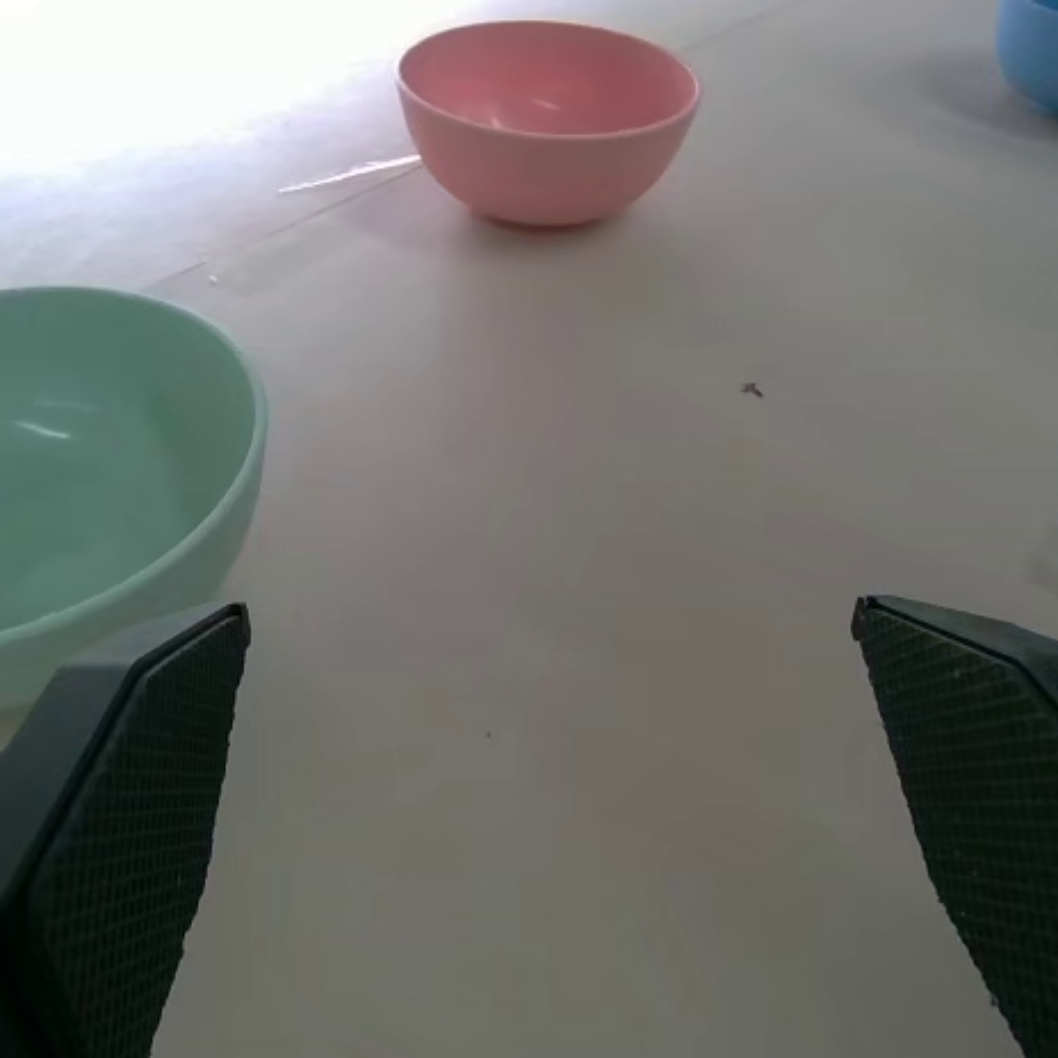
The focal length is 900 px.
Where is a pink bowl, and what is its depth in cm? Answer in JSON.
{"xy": [484, 103], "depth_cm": 40.8}
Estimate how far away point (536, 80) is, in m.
0.408
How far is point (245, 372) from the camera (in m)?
0.220
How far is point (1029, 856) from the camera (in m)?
0.073
